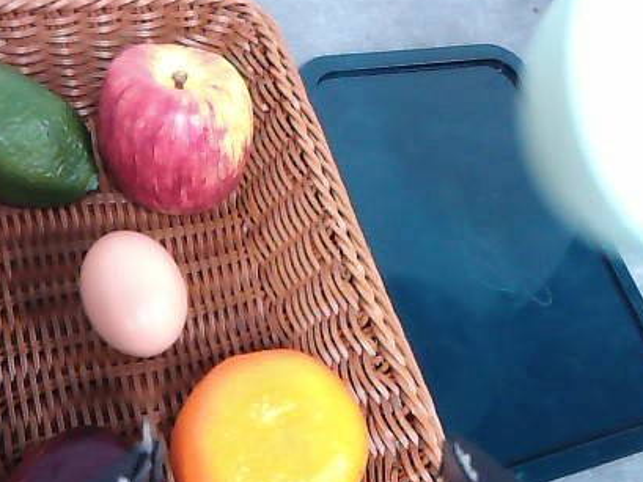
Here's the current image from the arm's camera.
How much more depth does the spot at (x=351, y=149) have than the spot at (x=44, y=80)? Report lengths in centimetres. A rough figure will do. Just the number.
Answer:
7
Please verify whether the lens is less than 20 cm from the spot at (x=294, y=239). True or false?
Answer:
false
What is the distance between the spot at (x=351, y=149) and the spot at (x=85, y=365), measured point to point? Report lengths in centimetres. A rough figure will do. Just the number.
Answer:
20
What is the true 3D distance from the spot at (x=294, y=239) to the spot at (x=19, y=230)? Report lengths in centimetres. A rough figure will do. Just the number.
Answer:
13
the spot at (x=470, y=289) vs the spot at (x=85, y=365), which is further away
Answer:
spot at (x=470, y=289)
